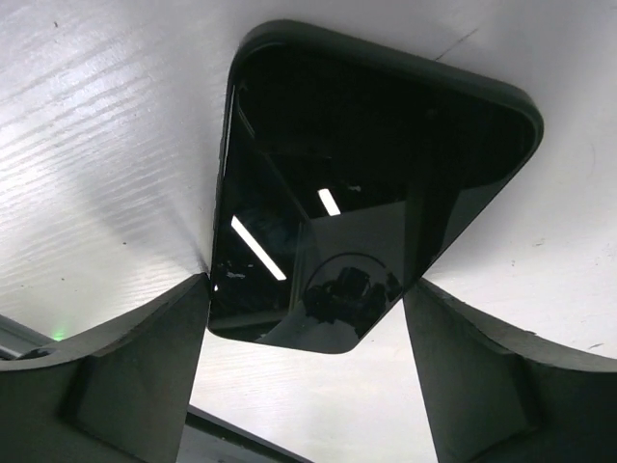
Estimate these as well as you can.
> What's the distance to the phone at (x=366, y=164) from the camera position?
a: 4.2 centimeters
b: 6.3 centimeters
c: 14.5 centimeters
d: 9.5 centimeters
d
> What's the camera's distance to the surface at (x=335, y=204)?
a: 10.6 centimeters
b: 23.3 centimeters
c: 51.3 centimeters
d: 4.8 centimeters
a
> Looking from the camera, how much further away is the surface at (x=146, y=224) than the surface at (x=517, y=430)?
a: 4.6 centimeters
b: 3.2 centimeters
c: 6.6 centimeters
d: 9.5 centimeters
c
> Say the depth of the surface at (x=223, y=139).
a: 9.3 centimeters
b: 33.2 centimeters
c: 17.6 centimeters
a
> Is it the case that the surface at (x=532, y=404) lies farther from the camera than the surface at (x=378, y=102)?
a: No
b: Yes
a
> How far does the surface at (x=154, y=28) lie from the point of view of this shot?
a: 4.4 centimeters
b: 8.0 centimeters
b
